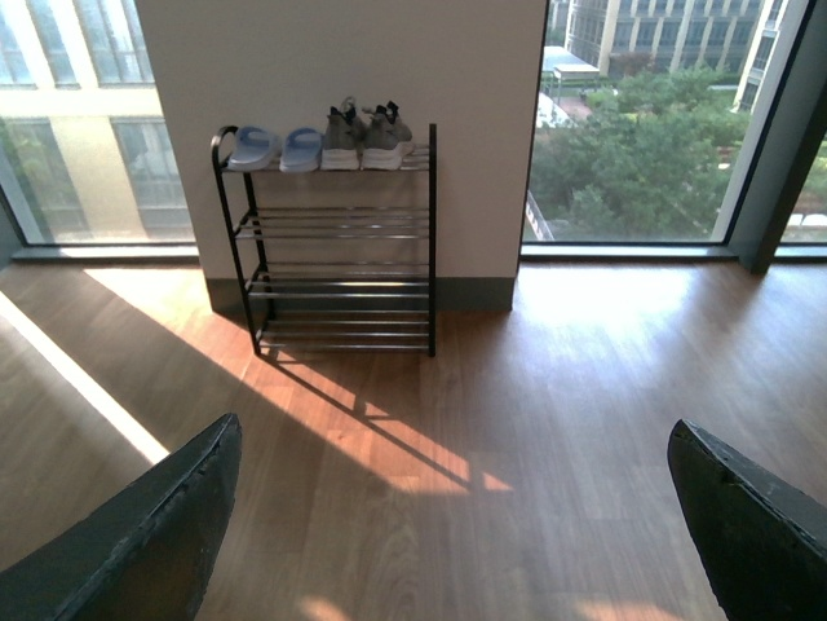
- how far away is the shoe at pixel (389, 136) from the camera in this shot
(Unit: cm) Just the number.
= 111.5
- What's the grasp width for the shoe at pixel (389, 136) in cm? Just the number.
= 10.4
